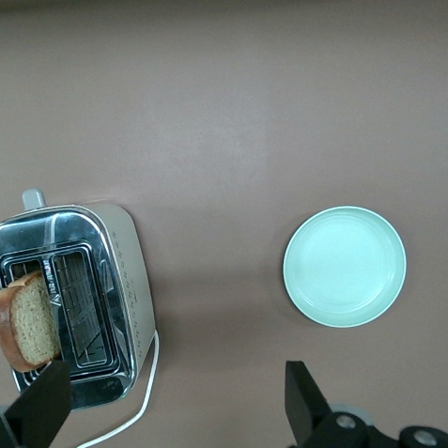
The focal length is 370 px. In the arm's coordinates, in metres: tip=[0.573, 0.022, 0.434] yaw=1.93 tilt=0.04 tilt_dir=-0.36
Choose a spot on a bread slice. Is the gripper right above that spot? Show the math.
Bread slice: at (26, 332)
Where the gripper would land: (203, 235)
Error right in the picture ≈ -0.194 m
Error up in the picture ≈ -0.079 m
Picture right, in the arm's axes = (cos(yaw), sin(yaw)) = (cos(1.93), sin(1.93)) = (-0.352, 0.936)
Picture up, in the arm's axes = (-sin(yaw), cos(yaw)) = (-0.936, -0.352)
Move = error right × picture right + error up × picture up = -0.194 × (-0.352, 0.936) + (-0.079) × (-0.936, -0.352) = (0.142, -0.154) m
New position = tip + move = (0.573, 0.022) + (0.142, -0.154) = (0.715, -0.132) m
Length of the move = √(0.142² + (-0.154)²) = 0.209 m
Lined up (within 0.02 m)? 0.209 ≥ 0.02, so no
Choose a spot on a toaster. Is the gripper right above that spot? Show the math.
Toaster: at (83, 246)
Where the gripper would land: (203, 235)
Error right in the picture ≈ -0.136 m
Error up in the picture ≈ 0.015 m, ignoring height (the point only appears below the landing spot because of the viewpoint)
Picture right, in the arm's axes = (cos(yaw), sin(yaw)) = (cos(1.93), sin(1.93)) = (-0.352, 0.936)
Picture up, in the arm's axes = (-sin(yaw), cos(yaw)) = (-0.936, -0.352)
Move = error right × picture right + error up × picture up = -0.136 × (-0.352, 0.936) + 0.015 × (-0.936, -0.352) = (0.034, -0.133) m
New position = tip + move = (0.573, 0.022) + (0.034, -0.133) = (0.607, -0.111) m
Length of the move = √(0.034² + (-0.133)²) = 0.137 m
Lined up (within 0.02 m)? 0.137 ≥ 0.02, so no
